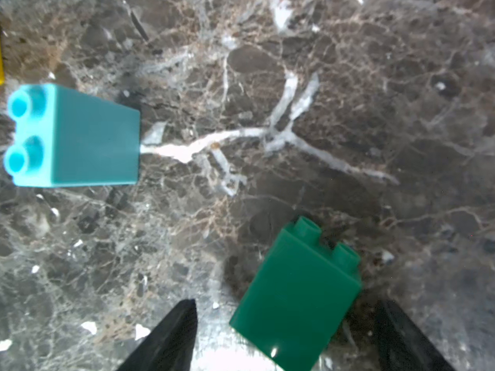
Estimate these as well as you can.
The range from the camera to the dark green brick @ (298, 301) is 0.091 metres.
To point right at the dark green brick @ (298, 301), I need to shift 0.005 metres to the right and 0.007 metres up.
